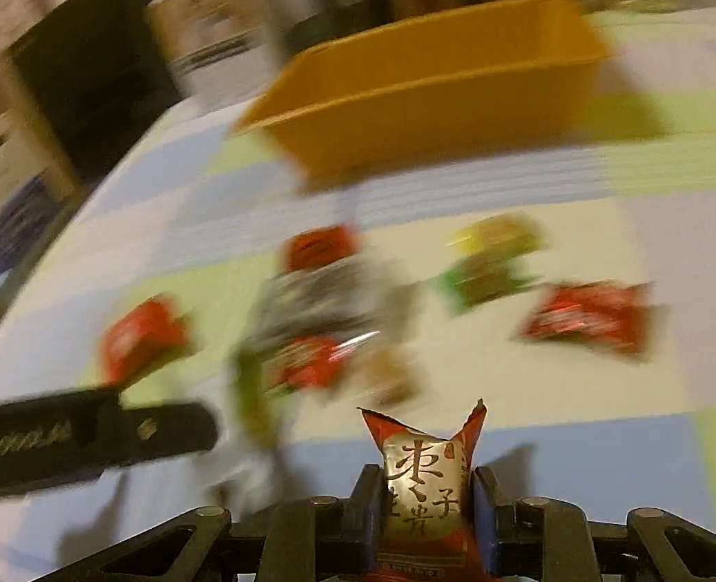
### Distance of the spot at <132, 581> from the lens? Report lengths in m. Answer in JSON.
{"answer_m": 0.061}

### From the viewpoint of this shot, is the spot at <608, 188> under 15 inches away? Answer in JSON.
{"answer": true}

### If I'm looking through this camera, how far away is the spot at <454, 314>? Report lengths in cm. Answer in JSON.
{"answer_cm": 23.8}

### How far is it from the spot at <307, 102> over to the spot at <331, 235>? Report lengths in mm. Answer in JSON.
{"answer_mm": 214}

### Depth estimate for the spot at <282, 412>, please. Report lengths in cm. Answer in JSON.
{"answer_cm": 23.2}

